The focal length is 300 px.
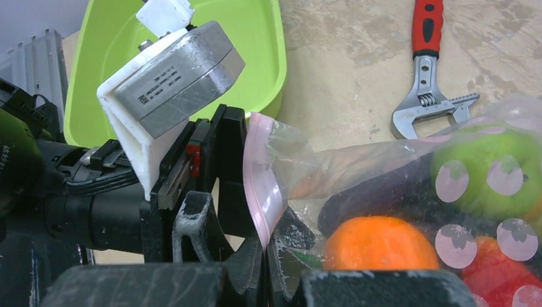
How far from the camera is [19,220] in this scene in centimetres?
15.6

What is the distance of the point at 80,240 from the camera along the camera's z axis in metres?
0.163

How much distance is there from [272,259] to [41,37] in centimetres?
70.8

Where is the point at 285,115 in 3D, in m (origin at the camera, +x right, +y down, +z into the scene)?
(0.018, -0.048, 0.388)

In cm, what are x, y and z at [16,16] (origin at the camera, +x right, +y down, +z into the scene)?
(-46.4, -24.9, 54.3)

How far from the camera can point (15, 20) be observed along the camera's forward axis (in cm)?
54.8

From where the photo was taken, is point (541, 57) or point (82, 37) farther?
point (82, 37)

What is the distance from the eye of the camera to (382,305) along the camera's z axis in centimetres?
3.1

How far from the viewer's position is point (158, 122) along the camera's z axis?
0.121m

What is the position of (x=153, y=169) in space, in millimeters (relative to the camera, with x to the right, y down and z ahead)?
(-53, 7, 134)

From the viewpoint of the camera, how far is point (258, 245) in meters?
0.114

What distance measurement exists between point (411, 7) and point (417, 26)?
5.4cm

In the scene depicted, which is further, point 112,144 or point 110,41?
point 110,41

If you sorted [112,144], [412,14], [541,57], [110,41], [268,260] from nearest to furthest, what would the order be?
[268,260] → [112,144] → [541,57] → [412,14] → [110,41]

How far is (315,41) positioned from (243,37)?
0.111 m

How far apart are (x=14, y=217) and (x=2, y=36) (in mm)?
604

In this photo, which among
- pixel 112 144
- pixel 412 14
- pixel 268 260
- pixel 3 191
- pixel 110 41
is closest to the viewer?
pixel 268 260

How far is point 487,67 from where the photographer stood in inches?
14.02

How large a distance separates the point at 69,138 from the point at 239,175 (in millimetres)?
251

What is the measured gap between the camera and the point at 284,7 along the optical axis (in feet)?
1.562

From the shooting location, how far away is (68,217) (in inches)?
6.13

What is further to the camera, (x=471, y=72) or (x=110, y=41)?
(x=110, y=41)

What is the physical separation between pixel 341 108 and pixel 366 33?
0.127 metres
